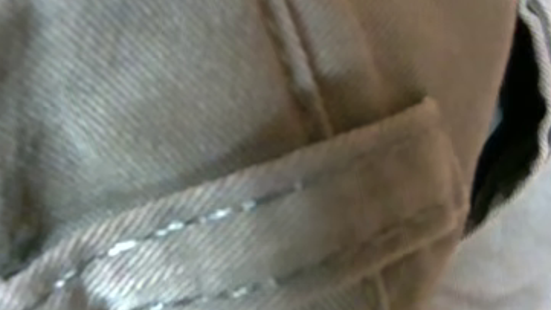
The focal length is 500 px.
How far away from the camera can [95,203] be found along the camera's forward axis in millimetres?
66

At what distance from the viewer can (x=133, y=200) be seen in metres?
0.067

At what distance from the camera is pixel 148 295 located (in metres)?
0.066

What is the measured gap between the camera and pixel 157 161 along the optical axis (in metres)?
0.067

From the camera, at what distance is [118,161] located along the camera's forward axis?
0.066 m

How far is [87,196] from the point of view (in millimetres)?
66

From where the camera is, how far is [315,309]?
7.1 cm
